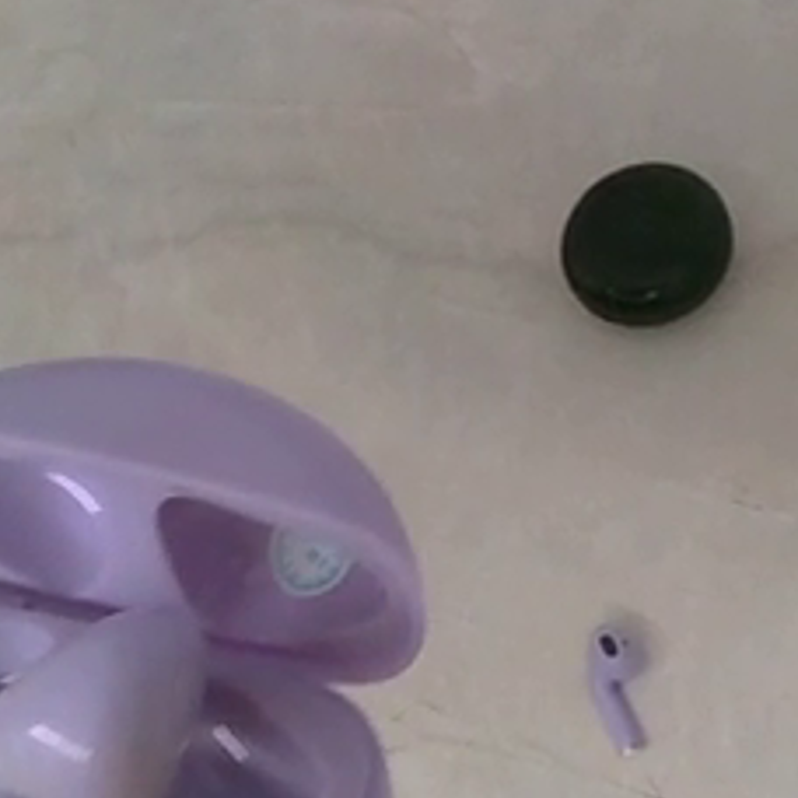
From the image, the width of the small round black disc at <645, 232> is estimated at 4.9 centimetres.
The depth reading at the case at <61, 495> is 10.7 centimetres.
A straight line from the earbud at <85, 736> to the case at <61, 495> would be 2.3 centimetres long.
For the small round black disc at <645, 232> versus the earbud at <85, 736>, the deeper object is the small round black disc.
